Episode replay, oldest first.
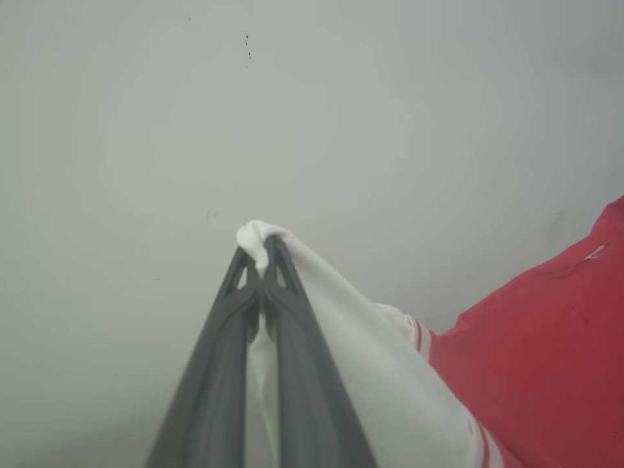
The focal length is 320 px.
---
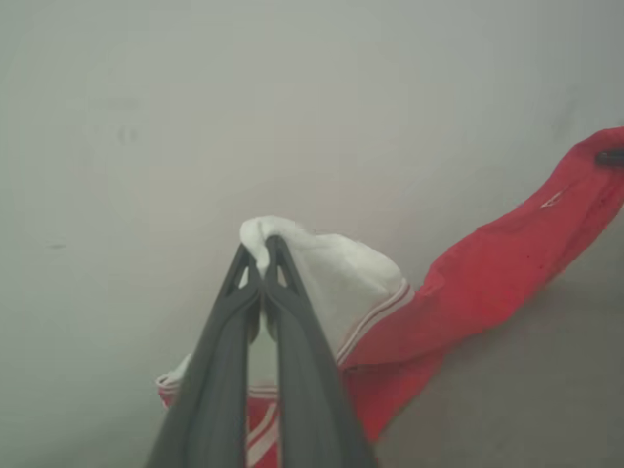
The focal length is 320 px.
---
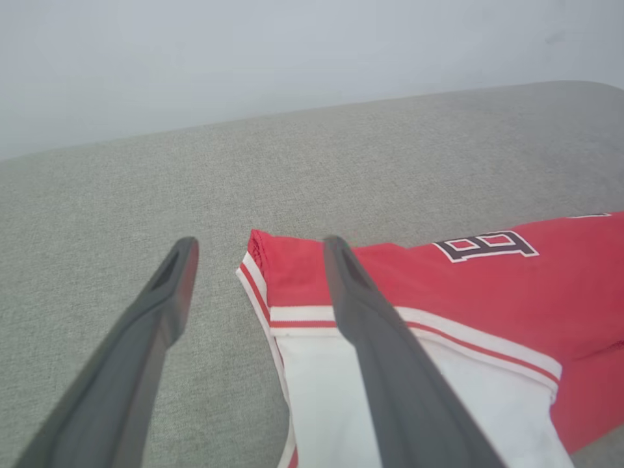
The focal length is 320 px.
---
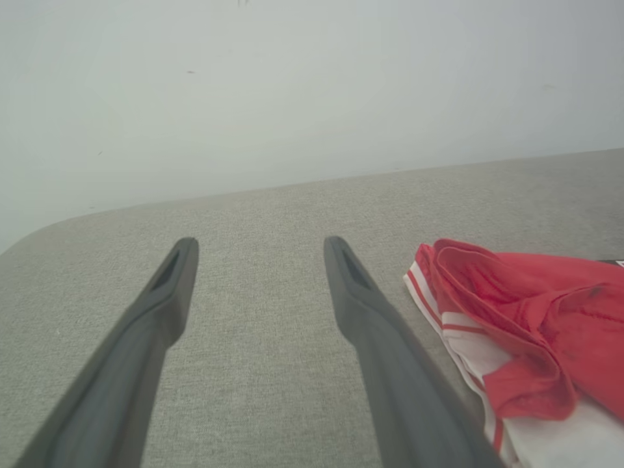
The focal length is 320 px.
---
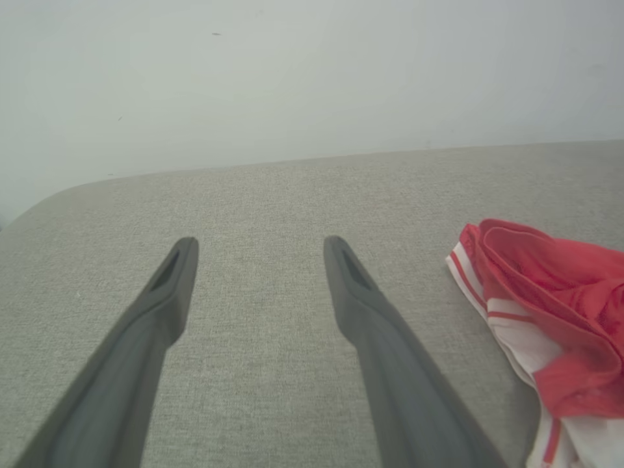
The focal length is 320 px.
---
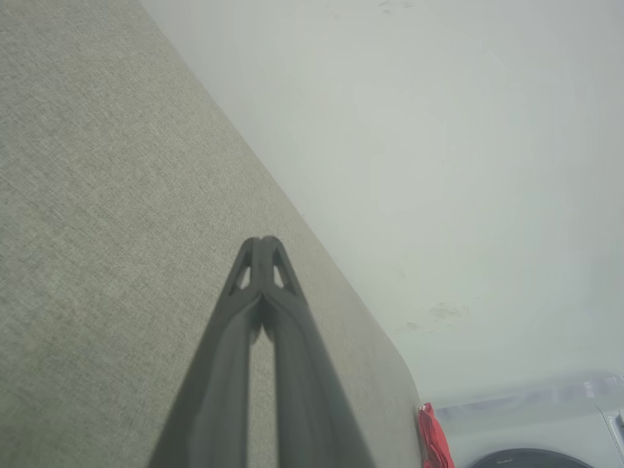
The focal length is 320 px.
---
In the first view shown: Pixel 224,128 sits 503 mm from the camera.
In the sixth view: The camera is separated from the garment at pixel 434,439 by 565 mm.
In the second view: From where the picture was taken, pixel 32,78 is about 265 mm away.
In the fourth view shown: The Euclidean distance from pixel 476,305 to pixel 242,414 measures 158 mm.
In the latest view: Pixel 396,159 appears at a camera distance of 647 mm.
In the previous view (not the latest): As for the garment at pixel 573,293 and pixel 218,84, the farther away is pixel 218,84.
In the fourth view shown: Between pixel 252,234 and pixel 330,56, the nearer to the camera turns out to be pixel 252,234.
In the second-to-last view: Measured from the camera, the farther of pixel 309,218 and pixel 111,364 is pixel 309,218.
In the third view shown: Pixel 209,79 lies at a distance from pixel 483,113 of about 420 mm.
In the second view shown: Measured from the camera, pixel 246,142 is 368 mm away.
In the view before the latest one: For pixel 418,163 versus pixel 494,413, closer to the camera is pixel 494,413.
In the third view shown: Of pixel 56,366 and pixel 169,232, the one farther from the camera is pixel 169,232.
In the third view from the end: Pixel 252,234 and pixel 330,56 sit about 377 mm from each other.
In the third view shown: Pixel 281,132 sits 387 mm from the camera.
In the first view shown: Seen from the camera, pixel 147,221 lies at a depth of 497 mm.
